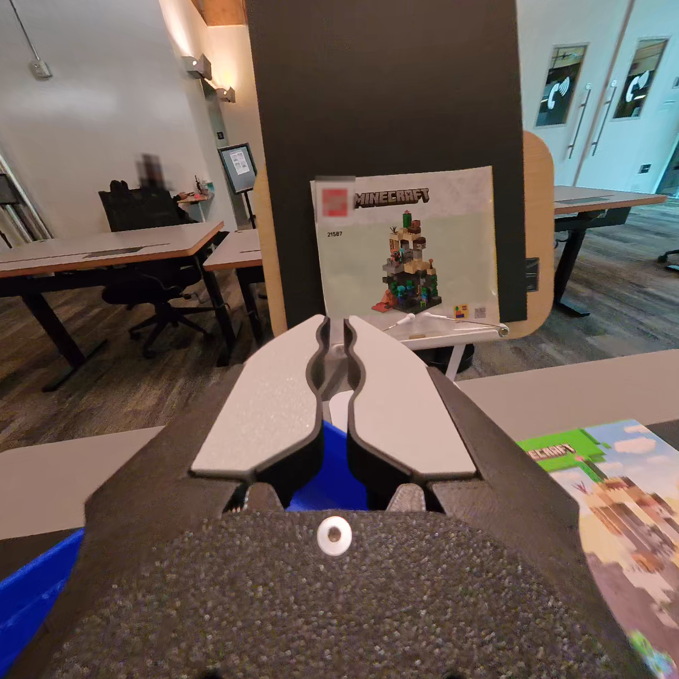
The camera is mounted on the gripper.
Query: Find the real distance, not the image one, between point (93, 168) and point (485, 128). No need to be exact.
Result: ~4.86 meters.
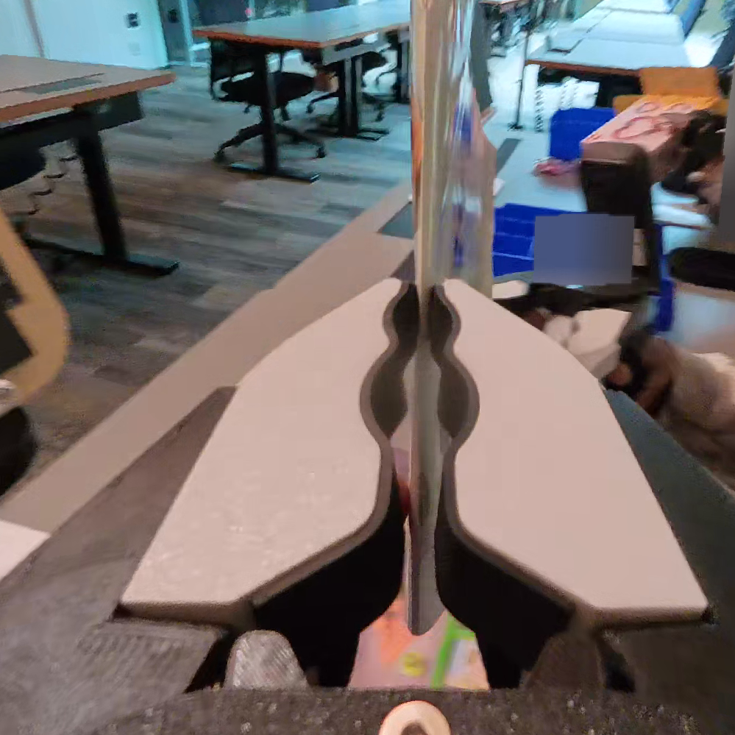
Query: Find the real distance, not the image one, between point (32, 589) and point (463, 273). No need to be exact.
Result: ~0.12 meters.
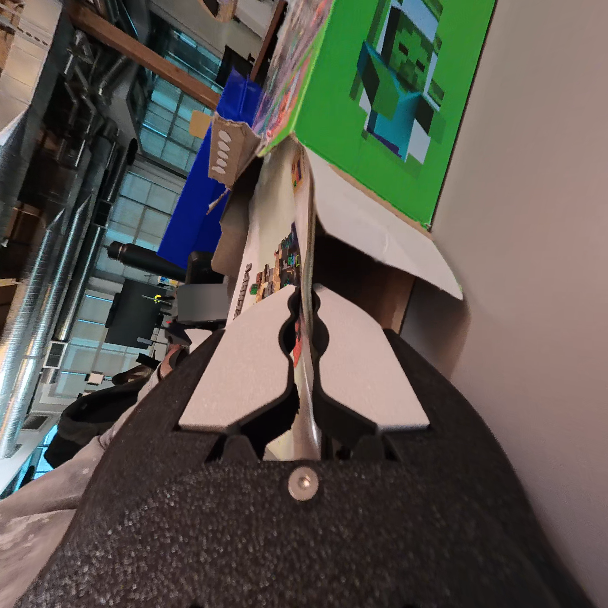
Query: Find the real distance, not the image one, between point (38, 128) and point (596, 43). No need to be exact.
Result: ~4.66 meters.
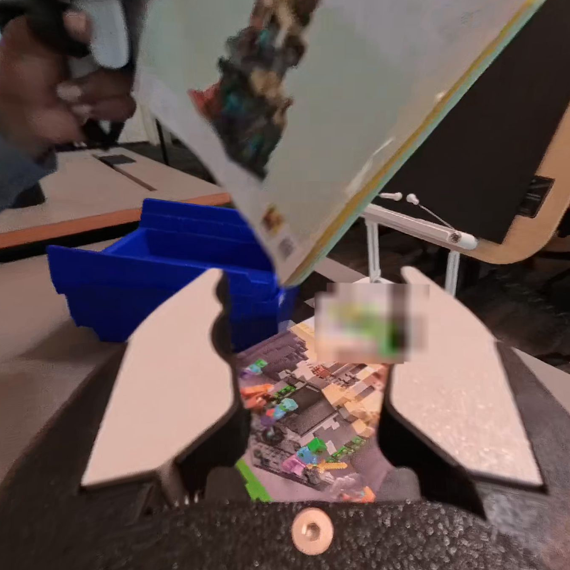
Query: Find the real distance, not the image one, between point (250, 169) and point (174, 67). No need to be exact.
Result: ~0.09 meters.
